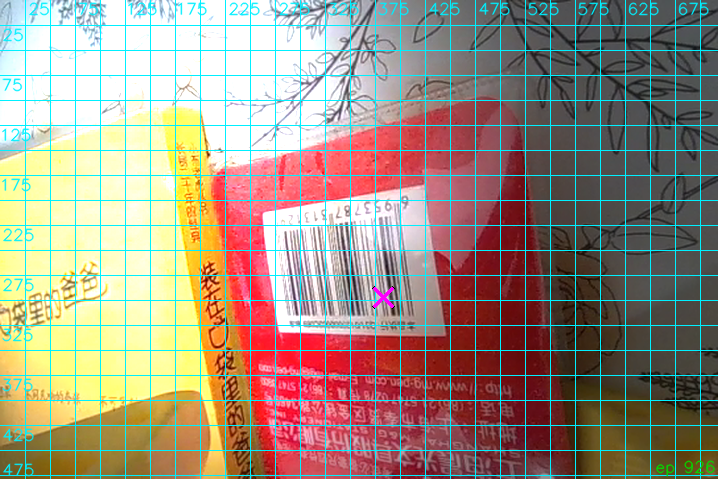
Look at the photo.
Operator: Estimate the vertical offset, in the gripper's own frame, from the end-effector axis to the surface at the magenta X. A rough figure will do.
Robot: Up: 19 mm
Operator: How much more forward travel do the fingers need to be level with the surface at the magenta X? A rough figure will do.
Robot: 9 mm
